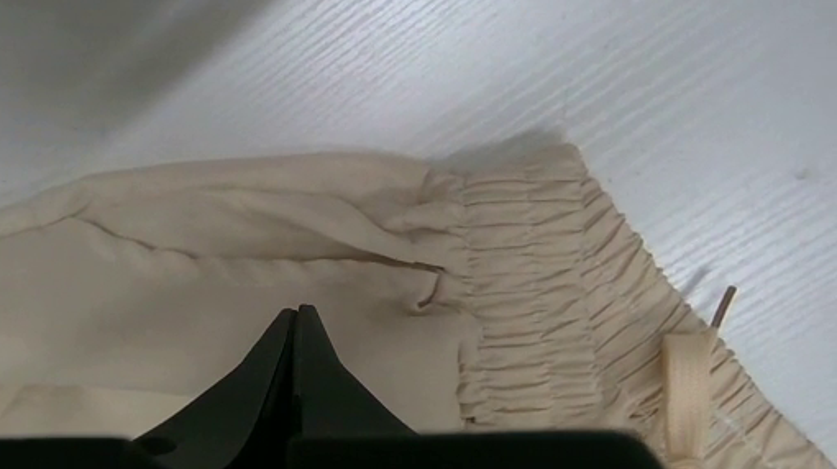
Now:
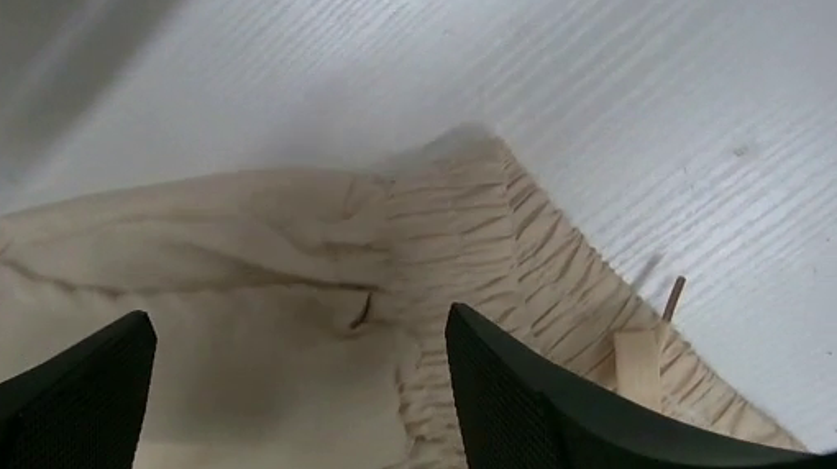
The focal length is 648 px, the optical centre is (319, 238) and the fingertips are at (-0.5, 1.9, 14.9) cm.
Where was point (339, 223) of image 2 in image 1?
[415, 207]
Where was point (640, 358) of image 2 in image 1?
[691, 359]
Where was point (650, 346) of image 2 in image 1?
[701, 349]
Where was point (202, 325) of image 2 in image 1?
[278, 291]
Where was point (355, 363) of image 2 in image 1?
[420, 340]
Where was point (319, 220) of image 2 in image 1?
[396, 203]
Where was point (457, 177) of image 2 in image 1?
[533, 173]
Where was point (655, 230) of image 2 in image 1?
[713, 242]
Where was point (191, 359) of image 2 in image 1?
[262, 325]
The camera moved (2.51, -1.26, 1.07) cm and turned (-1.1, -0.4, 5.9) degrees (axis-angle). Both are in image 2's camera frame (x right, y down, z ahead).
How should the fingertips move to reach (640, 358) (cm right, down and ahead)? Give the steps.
Same point in image 1: (691, 359)
Lens distortion: small
With the camera's turn undone = (691, 359) rotated by (1.1, 0.4, -5.9) degrees = (706, 308)
Shift in x = 706 - 640 = 66 px
Pixels from centre = 706 - 319 = 387 px
Depth = (focal length * move right - pixels from centre * move ahead) / shift = (648 * 2.51 - 387 * 1.07) / 66 = (1626.48 - 414.09) / 66 = 1212.39 / 66 = 18.4 cm
Right of the camera ≈ 9.2 cm
Down from the camera ≈ 3.5 cm
Offset = (right, down, depth) - fingertips = (9.2, 3.5, 18.4) - (-0.5, 1.9, 14.9) = (9.7, 1.6, 3.5) cm
Between the fingers? no
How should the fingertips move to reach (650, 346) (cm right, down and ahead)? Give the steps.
Same point in image 1: (701, 349)
Lens distortion: small
With the camera's turn undone = (701, 349) rotated by (1.1, 0.4, -5.9) degrees = (715, 297)
Shift in x = 715 - 650 = 65 px
Pixels from centre = 715 - 319 = 396 px
Depth = (focal length * move right - pixels from centre * move ahead) / shift = (648 * 2.51 - 396 * 1.07) / 65 = (1626.48 - 423.72) / 65 = 1202.76 / 65 = 18.5 cm
Right of the camera = (x - centre x) * depth / focal length = (650 - 319) * 18.5 / 648 = 9.4 cm
Down from the camera = (y - centre y) * depth / focal length = (346 - 238) * 18.5 / 648 = 3.1 cm
Offset = (right, down, depth) - fingertips = (9.4, 3.1, 18.5) - (-0.5, 1.9, 14.9) = (9.9, 1.2, 3.6) cm
Between the fingers? no
